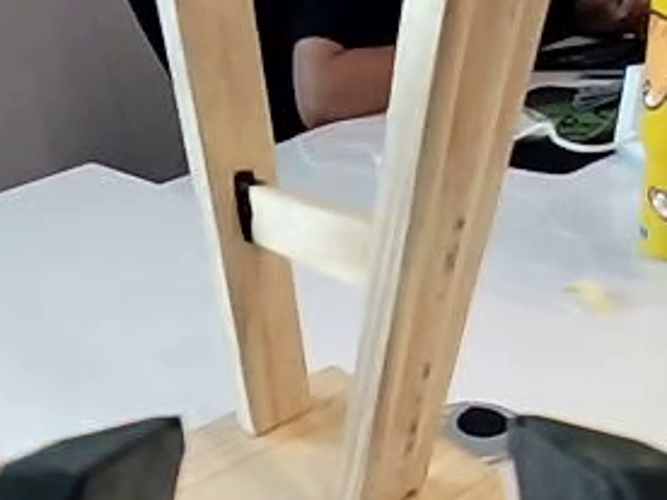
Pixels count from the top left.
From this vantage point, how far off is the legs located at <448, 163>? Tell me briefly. 206 mm, roughly.
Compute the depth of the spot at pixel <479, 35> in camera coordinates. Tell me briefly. Around 193 mm.
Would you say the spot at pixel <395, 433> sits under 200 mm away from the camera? Nope
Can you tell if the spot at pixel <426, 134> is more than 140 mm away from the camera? Yep
